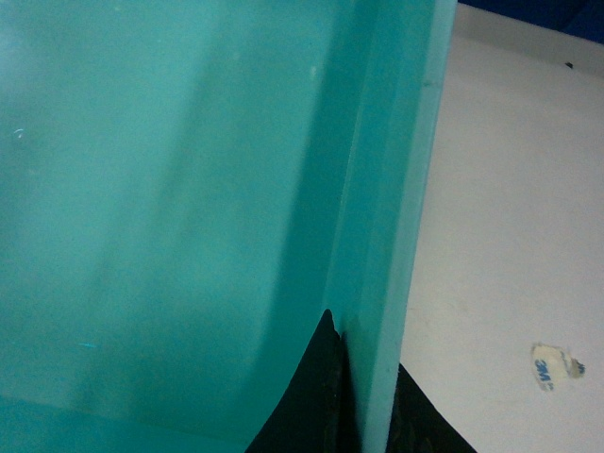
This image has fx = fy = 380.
The distance from the spot at pixel (x=176, y=349) to the small white sticker located at (x=556, y=365) is 21.9 cm.
Out of the spot at pixel (x=287, y=64) and the small white sticker located at (x=556, y=365), the one further from the camera is the small white sticker located at (x=556, y=365).
Along the camera's viewing axis, the spot at pixel (x=170, y=178) is 17.4 cm out.
The spot at pixel (x=172, y=164) is more remote from the camera than the spot at pixel (x=310, y=372) by 10.1 cm.
